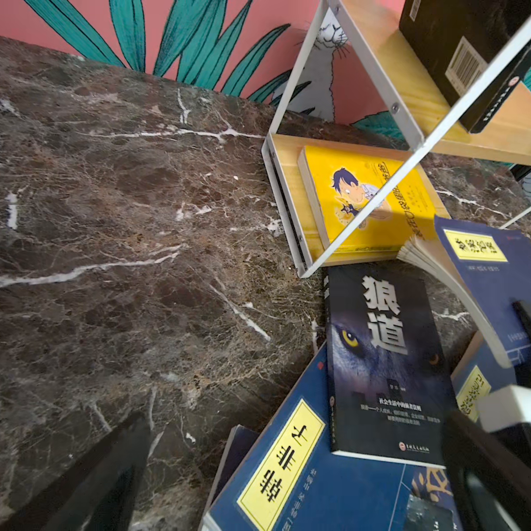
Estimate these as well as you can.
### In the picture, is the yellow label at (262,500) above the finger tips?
no

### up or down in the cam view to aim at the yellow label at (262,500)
down

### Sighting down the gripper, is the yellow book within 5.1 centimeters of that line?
no

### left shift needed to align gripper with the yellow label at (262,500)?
yes

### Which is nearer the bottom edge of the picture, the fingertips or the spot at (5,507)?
the spot at (5,507)

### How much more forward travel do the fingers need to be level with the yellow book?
around 34.7 centimeters

